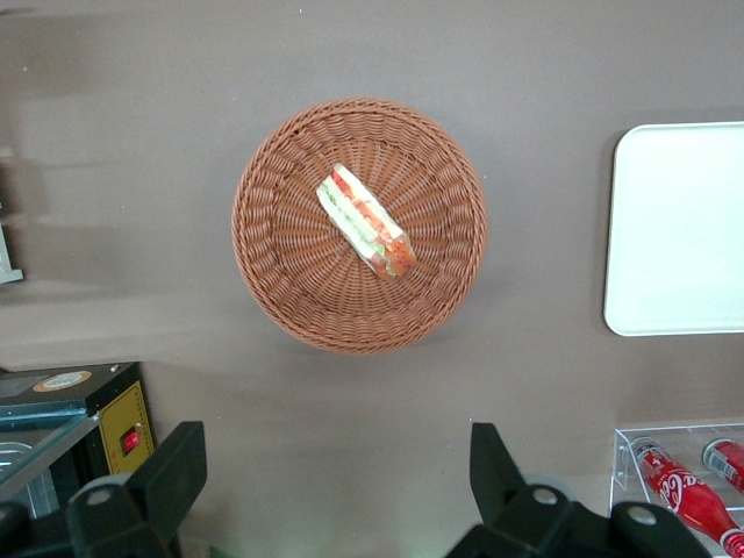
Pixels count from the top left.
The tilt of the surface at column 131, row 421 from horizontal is 88°.
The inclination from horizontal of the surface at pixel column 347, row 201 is 51°.
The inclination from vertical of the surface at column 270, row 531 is 90°.
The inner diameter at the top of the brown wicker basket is 27.8 centimeters.
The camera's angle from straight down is 10°.
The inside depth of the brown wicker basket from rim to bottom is 4.4 centimeters.
